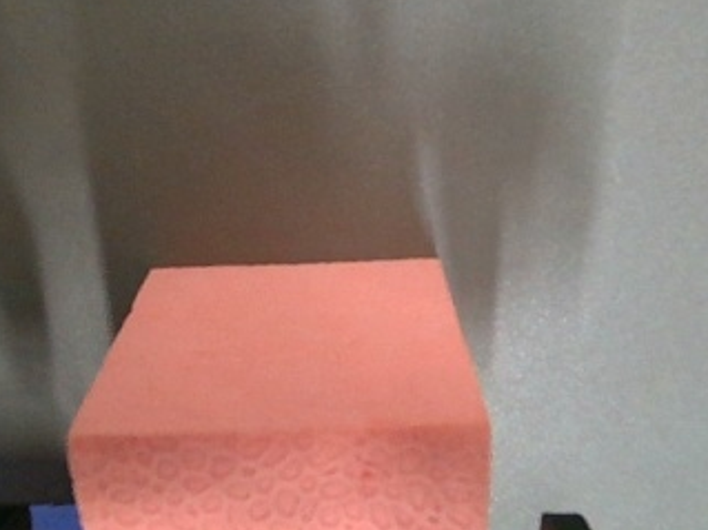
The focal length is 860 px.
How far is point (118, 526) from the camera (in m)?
0.122
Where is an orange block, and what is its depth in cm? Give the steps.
Location: (267, 508)
Opposite edges: (79, 506), (488, 496)
Apparent size = √((488 − 79)² + (506 − 496)²) = 409 px
Actual size ≈ 5.8 cm
Depth = focal length × actual size / apparent size = 860 × 5.8 / 409 = 12.2 cm
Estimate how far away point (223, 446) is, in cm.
11.8
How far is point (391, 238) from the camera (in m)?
0.173
